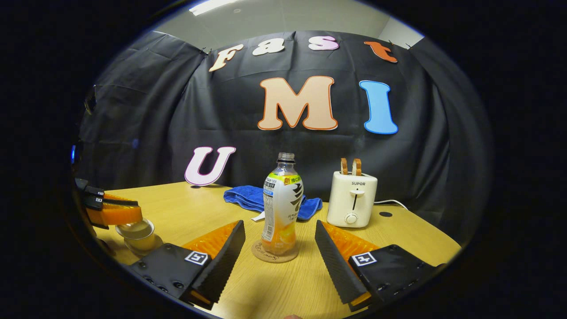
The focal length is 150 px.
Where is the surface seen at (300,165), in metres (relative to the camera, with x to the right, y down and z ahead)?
(0.080, 0.011, 0.711)

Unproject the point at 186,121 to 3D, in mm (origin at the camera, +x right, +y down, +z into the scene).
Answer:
(-754, -366, 853)

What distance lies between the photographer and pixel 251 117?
2.520 ft

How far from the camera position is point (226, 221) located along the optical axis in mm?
376

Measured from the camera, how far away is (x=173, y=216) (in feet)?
1.010

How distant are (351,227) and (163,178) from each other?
3.895 ft

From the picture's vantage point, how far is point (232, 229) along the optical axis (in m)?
0.118

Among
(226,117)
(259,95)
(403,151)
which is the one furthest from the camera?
(226,117)

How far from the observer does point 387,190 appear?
57.6cm

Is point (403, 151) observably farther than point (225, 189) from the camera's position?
No

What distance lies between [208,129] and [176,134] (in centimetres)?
27.6

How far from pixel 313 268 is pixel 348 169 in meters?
0.538

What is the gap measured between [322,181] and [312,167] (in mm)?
99

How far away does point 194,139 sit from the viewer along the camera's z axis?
881 millimetres

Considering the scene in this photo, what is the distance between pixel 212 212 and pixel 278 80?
2.549 ft

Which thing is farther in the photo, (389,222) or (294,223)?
(389,222)

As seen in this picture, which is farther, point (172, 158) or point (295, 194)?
point (172, 158)

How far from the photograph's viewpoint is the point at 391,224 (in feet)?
1.153

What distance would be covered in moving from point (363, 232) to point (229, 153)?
2.738 feet

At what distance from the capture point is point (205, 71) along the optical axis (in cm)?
86.2

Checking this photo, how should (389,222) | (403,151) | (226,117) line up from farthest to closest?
(226,117) → (403,151) → (389,222)

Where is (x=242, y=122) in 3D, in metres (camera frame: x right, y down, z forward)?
(-0.248, -0.274, 0.795)

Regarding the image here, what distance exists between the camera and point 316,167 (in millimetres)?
690
